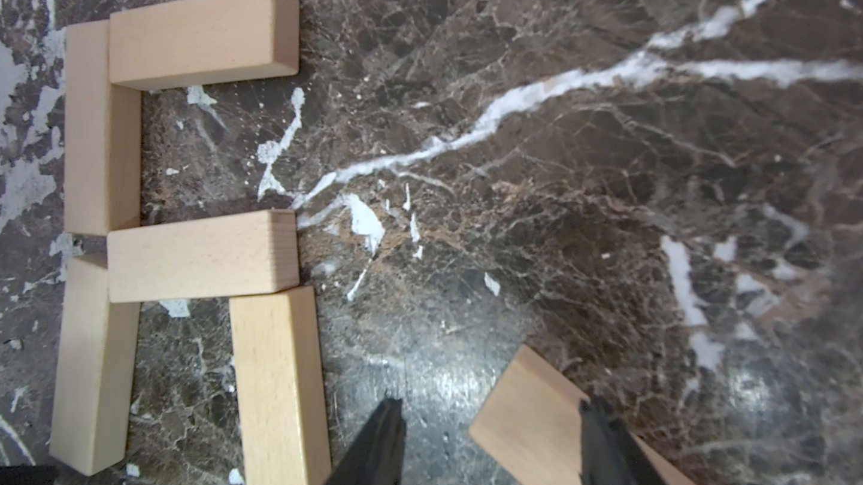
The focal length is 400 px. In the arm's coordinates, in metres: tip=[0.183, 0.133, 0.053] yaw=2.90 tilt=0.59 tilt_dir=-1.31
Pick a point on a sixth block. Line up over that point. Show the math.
Sixth block: at (541, 429)
Going straight down, the gripper lands at: (521, 373)
Offset right in the picture ≈ 0.006 m
Offset up in the picture ≈ -0.015 m
Picture right, in the arm's axes = (cos(yaw), sin(yaw)) = (cos(2.90), sin(2.90)) = (-0.971, 0.239)
Picture up, in the arm's axes = (-sin(yaw), cos(yaw)) = (-0.239, -0.971)
Move = offset right × picture right + offset up × picture up = 0.006 × (-0.971, 0.239) + (-0.015) × (-0.239, -0.971) = (-0.002, 0.016) m
Goal = tip + move = (0.183, 0.133) + (-0.002, 0.016) = (0.181, 0.149) m
Length of the move = √((-0.002)² + 0.016²) = 0.016 m
Already lined up (within 0.02 m)? 0.016 < 0.02, so yes
